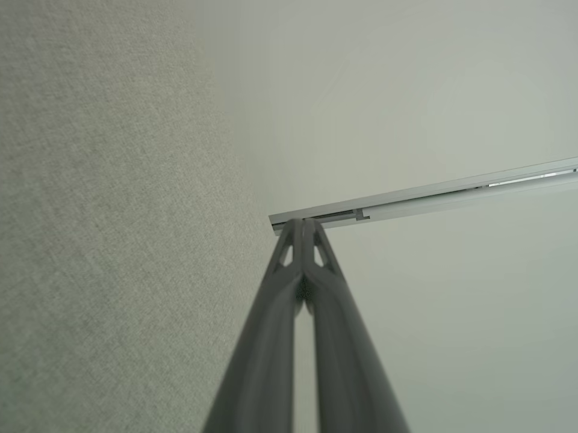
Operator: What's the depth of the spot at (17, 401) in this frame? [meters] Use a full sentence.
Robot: From the lens, the spot at (17, 401) is about 0.125 m away.
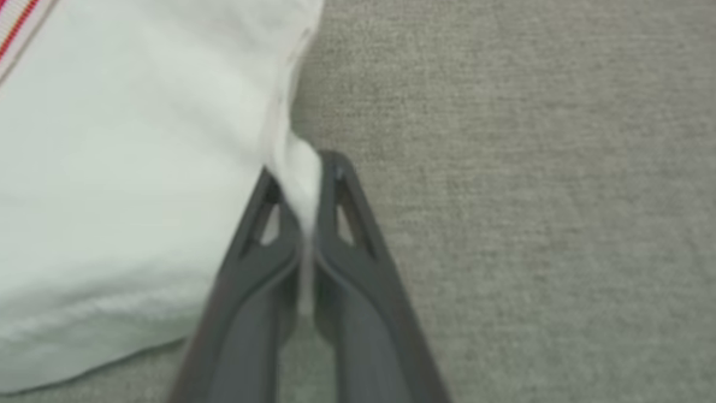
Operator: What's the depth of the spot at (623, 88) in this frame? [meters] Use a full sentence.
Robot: From the lens, the spot at (623, 88) is about 0.149 m away.
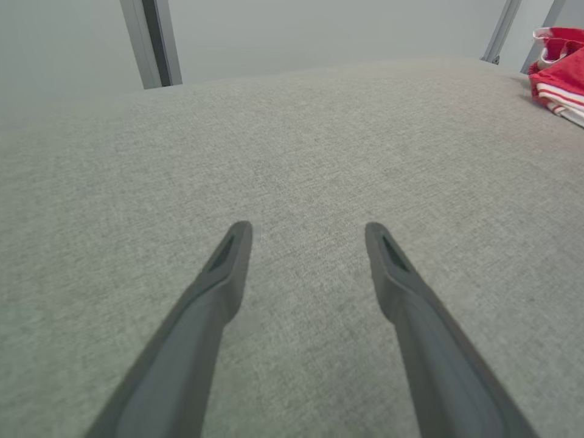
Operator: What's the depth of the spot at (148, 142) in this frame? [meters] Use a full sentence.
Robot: From the lens, the spot at (148, 142) is about 0.201 m away.
